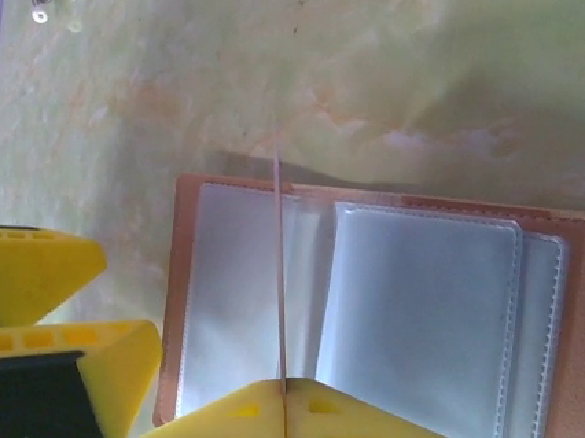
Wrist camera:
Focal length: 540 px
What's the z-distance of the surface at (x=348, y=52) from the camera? Its depth is about 172mm.
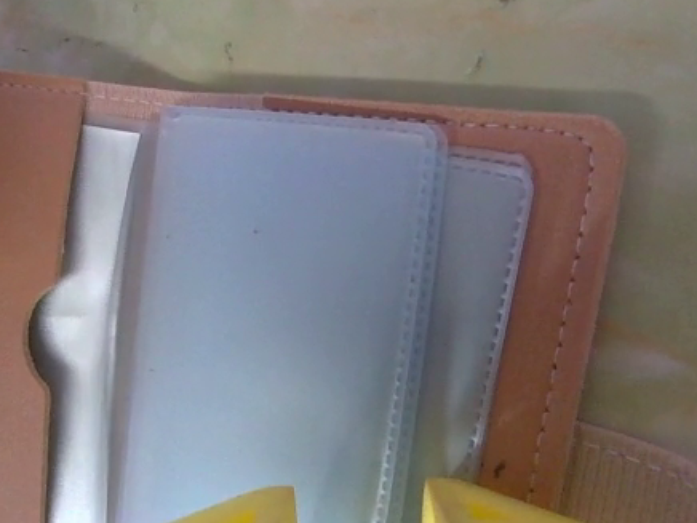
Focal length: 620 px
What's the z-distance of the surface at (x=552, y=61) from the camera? Its depth is about 88mm.
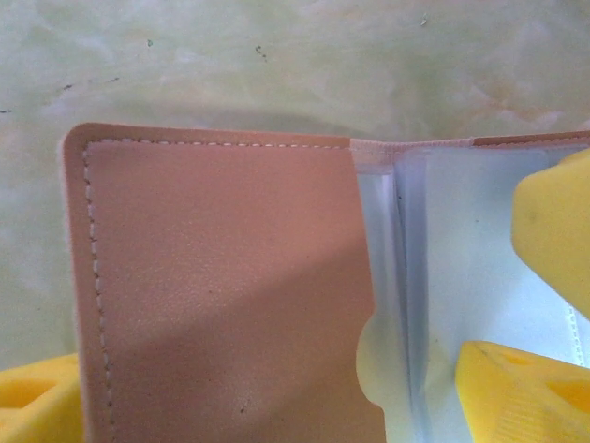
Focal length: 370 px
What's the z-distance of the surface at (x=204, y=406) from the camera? Its depth is about 65mm.
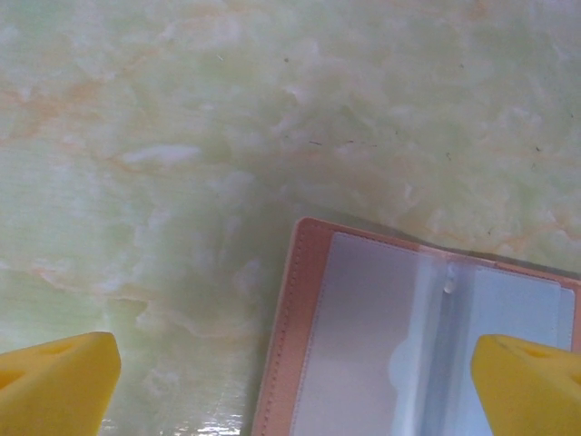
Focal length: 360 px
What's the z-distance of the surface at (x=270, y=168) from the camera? Its depth is about 157mm.
